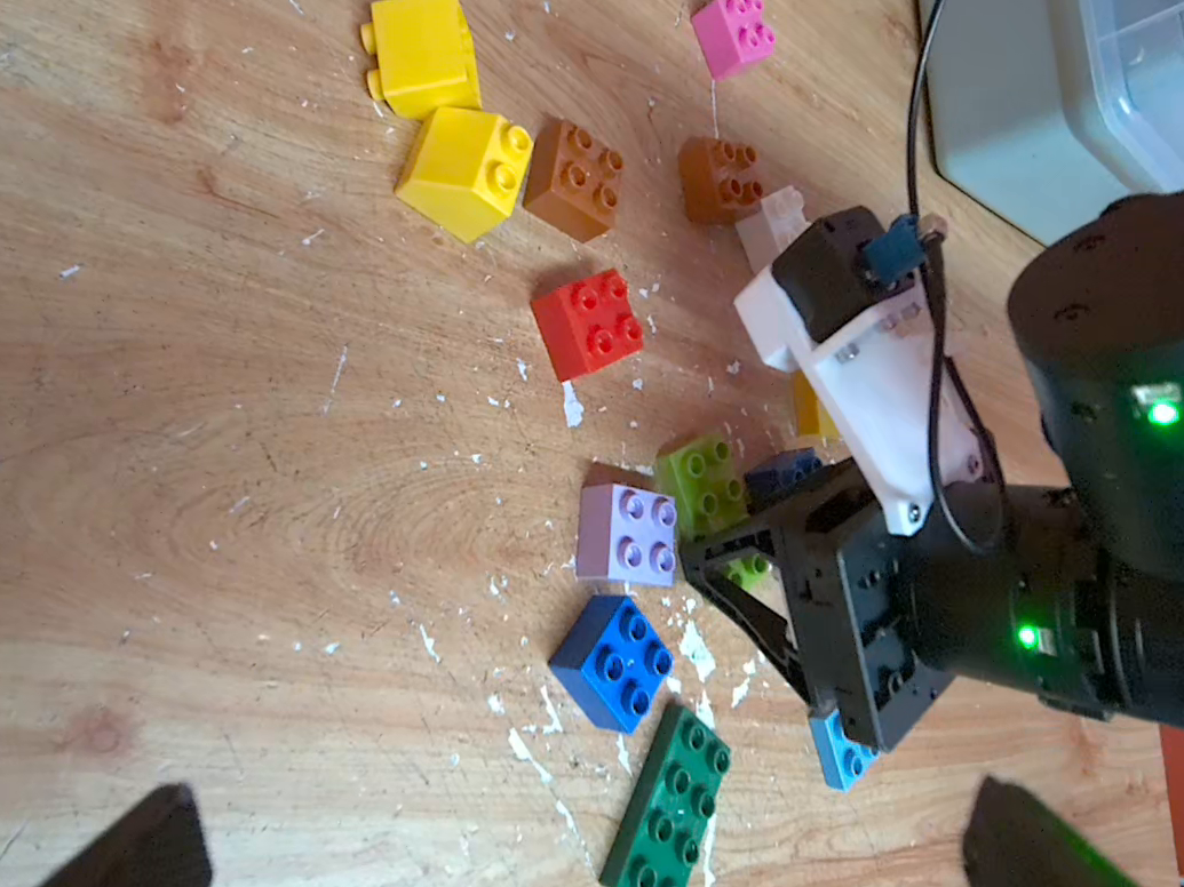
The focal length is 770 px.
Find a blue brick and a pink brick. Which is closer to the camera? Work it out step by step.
Blue brick: at (609, 661), depth ≈ 26.8 cm
Pink brick: at (731, 23), depth ≈ 38.2 cm
Depths: 26.8 < 38.2
Closer to the camera: blue brick
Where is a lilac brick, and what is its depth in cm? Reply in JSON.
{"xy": [624, 542], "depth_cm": 28.3}
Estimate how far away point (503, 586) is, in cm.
26.7
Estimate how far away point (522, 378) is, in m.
0.287
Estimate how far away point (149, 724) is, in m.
0.195
